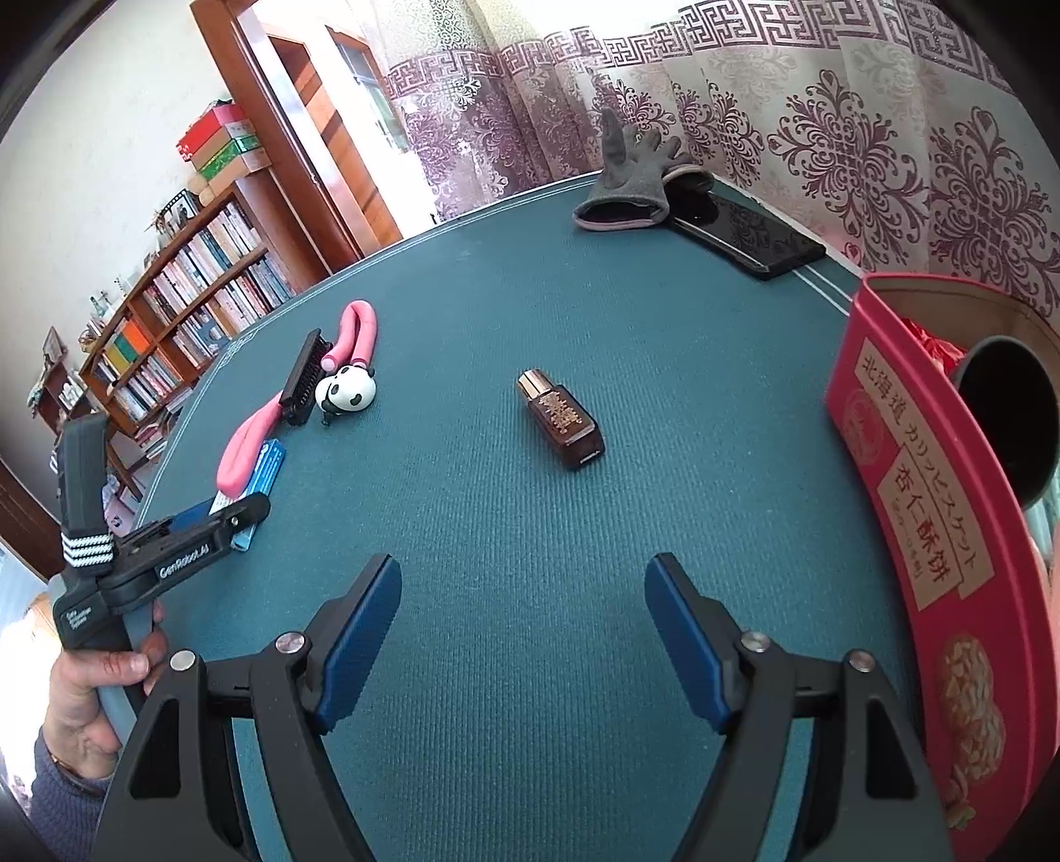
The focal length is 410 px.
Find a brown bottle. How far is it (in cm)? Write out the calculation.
Pixel: (564, 422)
Opposite edges: (540, 427), (579, 402)
Size in pixels = sqrt((579 - 540)^2 + (427 - 402)^2) = 46 px
Physical size ≈ 2.0 cm
Distance = focal length * physical size / size in pixels = 410 * 2.0 / 46 = 17.8 cm
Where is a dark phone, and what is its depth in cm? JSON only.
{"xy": [742, 236], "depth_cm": 24.0}
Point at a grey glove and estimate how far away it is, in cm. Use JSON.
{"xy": [630, 180], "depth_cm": 31.0}
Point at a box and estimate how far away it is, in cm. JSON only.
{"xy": [265, 465], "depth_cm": 25.6}
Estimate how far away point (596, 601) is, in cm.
14.0
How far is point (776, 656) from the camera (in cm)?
6.4
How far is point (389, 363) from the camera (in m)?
0.299
